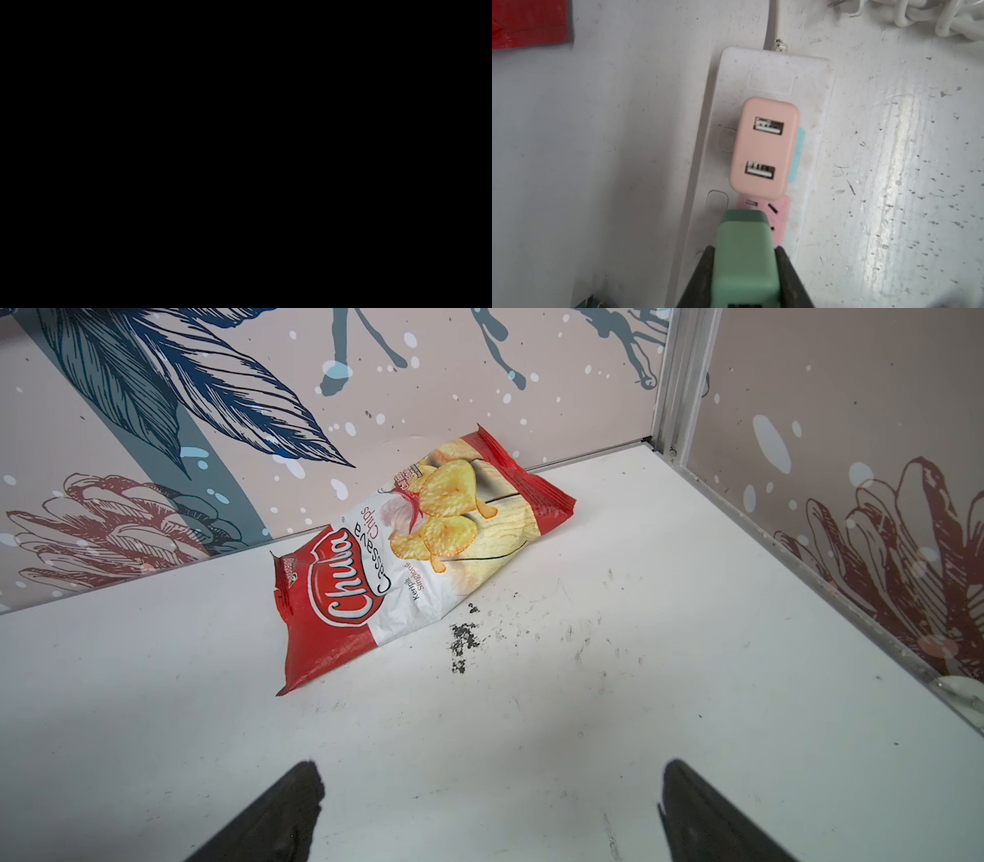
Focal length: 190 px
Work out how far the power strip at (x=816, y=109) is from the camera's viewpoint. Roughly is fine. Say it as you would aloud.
Thirteen centimetres.
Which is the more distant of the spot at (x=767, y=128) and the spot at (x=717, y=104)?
The spot at (x=717, y=104).
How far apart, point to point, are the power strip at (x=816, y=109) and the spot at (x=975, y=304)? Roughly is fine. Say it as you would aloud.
Sixteen centimetres.
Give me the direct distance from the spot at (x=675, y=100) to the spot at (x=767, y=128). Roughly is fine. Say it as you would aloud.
Eleven centimetres.
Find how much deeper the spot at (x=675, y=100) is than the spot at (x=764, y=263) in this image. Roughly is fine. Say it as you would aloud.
Ten centimetres.
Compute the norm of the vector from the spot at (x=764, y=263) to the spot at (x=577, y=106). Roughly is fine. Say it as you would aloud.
Twenty-three centimetres.
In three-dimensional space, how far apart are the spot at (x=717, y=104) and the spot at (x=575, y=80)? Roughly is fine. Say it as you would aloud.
Seventeen centimetres.
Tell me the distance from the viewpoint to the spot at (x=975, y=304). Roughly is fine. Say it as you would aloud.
Thirteen centimetres.
